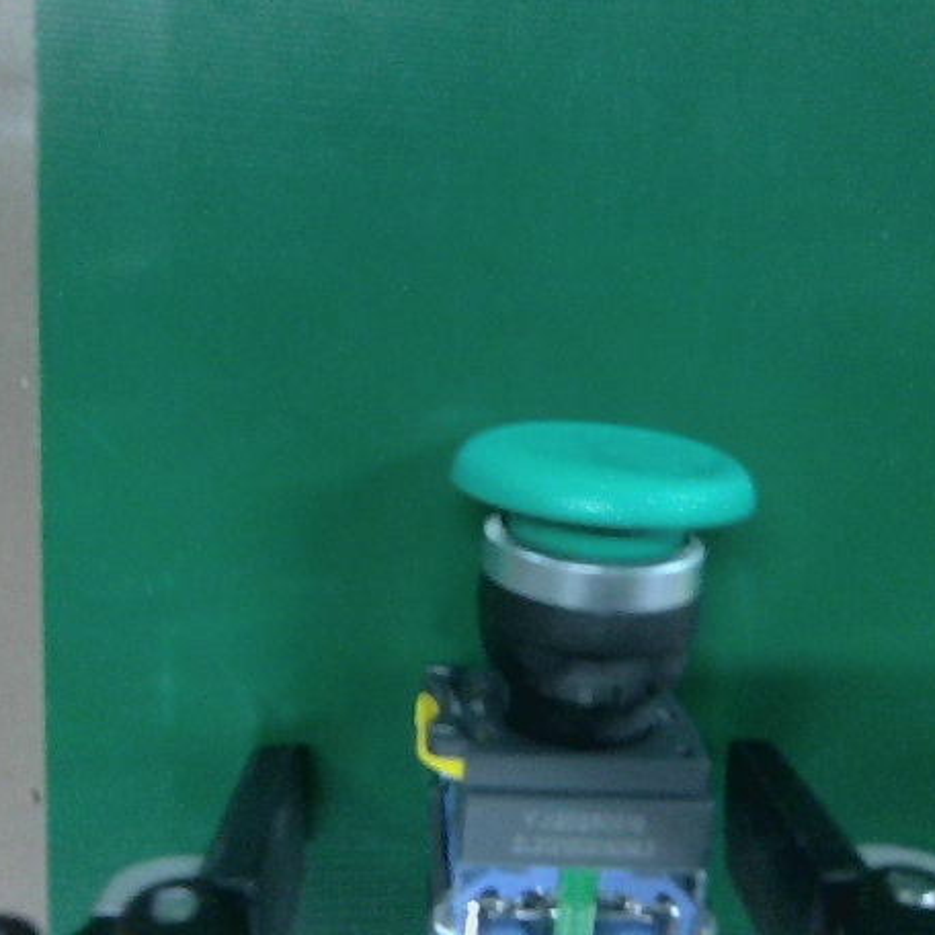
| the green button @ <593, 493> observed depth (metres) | 0.12 |
